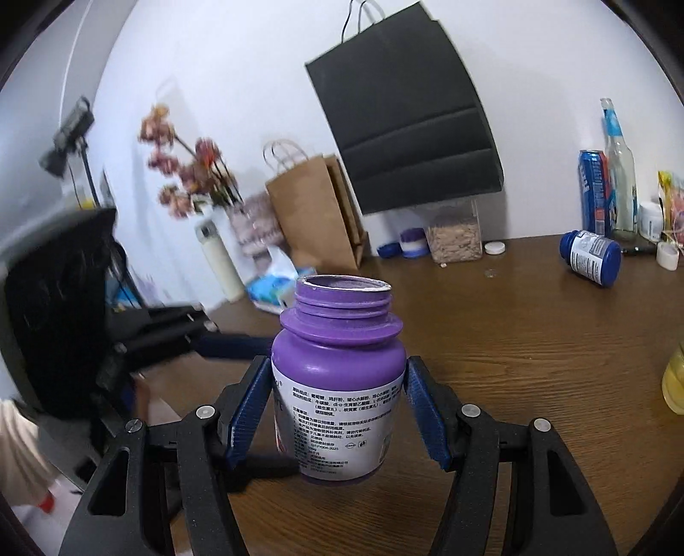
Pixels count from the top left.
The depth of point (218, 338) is 14.8 centimetres.
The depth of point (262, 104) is 53.9 centimetres.
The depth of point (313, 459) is 10.3 centimetres.
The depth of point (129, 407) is 11.6 centimetres.
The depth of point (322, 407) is 9.6 centimetres.
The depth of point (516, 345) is 23.0 centimetres.
